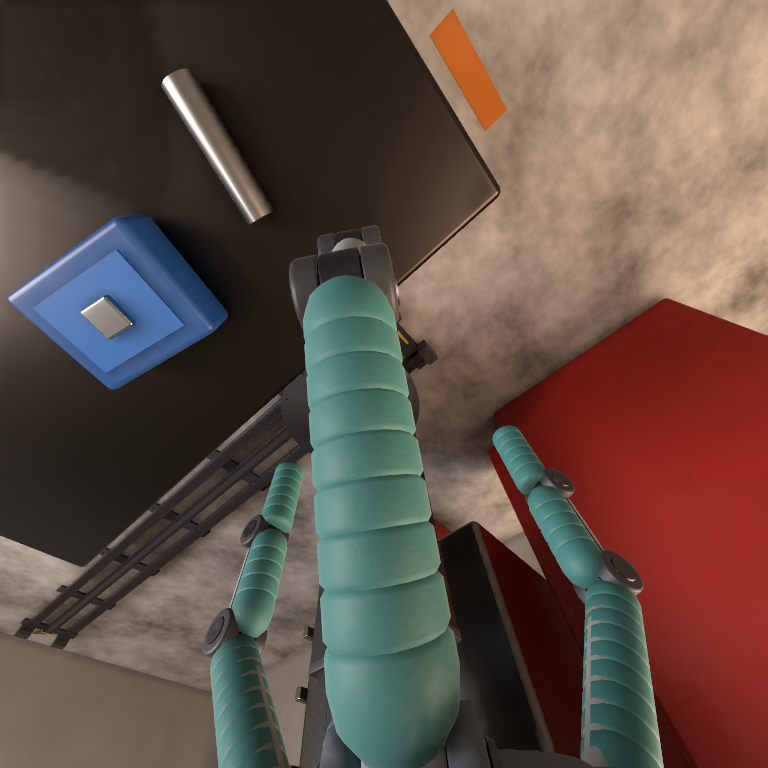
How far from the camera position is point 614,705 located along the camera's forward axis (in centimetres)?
8.2

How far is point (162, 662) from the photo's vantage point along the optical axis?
7.746 ft

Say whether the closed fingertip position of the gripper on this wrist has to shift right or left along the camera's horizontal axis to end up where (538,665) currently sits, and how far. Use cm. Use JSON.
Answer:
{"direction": "right", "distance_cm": 31.6}

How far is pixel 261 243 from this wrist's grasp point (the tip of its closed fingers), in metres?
0.294

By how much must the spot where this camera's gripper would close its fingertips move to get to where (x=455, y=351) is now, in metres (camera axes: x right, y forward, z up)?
(0.265, 1.086, 0.130)

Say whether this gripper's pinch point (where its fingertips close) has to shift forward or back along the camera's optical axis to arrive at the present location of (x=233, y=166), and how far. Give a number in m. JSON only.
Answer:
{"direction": "forward", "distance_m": 0.140}

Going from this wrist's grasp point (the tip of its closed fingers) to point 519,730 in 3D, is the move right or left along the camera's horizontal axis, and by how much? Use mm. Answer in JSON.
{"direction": "right", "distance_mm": 237}

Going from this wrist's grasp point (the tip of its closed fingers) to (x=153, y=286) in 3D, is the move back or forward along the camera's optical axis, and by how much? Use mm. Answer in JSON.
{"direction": "forward", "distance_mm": 165}

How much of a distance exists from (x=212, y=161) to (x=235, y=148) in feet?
0.081

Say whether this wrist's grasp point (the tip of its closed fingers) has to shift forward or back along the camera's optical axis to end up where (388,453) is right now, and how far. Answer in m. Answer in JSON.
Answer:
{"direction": "back", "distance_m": 0.132}

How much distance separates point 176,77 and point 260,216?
0.379 ft

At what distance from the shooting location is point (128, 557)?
1755 millimetres

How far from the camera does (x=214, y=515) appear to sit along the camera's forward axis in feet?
5.187

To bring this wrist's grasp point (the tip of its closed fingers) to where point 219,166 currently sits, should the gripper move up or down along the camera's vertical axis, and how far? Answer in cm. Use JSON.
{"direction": "up", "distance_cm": 21.1}

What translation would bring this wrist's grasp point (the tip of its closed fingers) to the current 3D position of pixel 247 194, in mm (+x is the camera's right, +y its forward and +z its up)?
(-133, 151, 192)

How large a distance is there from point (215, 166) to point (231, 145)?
2.4 cm

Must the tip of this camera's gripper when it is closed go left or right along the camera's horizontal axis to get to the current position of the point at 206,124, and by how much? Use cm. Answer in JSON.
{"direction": "left", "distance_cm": 15.8}

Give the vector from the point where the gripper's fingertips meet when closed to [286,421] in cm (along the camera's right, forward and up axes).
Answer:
(-31.0, 89.9, -11.0)

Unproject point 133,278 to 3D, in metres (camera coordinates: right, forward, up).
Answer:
(-0.246, 0.333, 0.104)

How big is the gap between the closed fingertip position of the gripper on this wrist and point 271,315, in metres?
0.296
